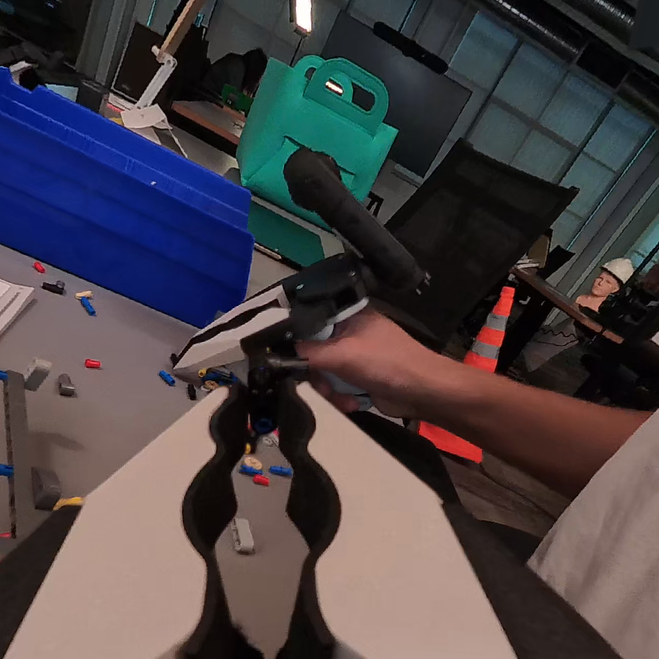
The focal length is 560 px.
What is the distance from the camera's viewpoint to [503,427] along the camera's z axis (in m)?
0.421

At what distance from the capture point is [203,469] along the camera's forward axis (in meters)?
0.098

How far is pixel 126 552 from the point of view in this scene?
0.252ft

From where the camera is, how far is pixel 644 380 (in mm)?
3592

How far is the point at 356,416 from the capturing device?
49.4cm

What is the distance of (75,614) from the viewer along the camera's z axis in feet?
0.213

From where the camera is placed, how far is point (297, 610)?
7.7 centimetres

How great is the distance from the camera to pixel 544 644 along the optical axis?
2.66 inches
